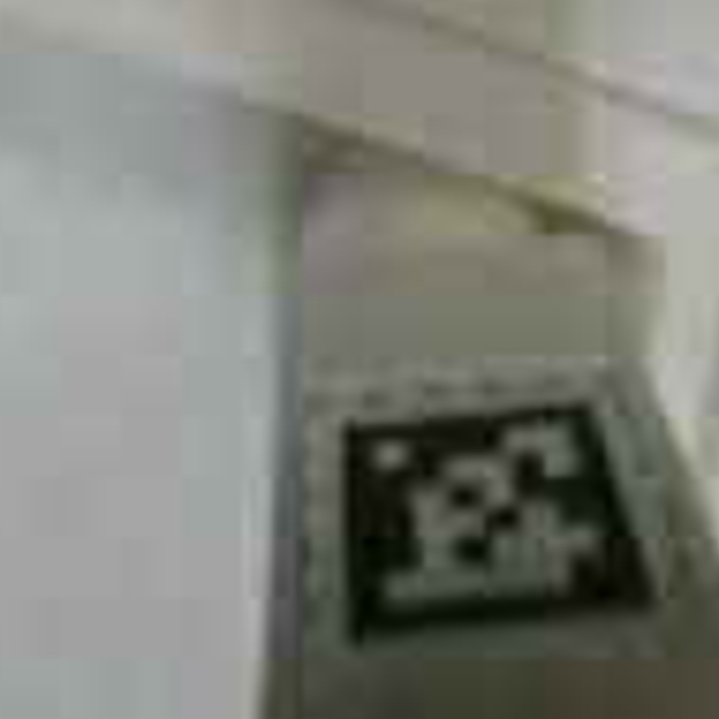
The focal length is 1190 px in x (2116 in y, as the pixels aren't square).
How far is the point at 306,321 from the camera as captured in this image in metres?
0.108

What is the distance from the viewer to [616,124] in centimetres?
11.5

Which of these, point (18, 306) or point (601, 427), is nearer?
point (601, 427)

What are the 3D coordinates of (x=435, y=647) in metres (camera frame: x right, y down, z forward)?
(0.005, 0.010, 0.073)

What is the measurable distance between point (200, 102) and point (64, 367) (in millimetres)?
25

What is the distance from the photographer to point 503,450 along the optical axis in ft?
0.293

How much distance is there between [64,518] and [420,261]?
5.6cm

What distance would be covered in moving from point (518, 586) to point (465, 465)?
1.2cm

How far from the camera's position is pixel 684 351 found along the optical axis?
4.70 inches

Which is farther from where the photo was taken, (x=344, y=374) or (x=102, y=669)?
(x=102, y=669)

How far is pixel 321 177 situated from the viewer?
0.466ft

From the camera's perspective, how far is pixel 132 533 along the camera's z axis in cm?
15.0

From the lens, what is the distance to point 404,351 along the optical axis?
4.01 inches

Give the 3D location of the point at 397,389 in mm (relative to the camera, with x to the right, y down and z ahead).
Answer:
(3, 1, 97)

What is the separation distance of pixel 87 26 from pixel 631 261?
54mm

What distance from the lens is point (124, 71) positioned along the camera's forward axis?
139 millimetres

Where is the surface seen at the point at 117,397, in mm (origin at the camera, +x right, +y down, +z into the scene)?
(-29, 3, 146)

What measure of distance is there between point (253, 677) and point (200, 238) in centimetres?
3.3

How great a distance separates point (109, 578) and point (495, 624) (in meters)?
0.087

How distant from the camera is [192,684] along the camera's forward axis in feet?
0.505

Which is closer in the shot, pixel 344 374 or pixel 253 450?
pixel 344 374
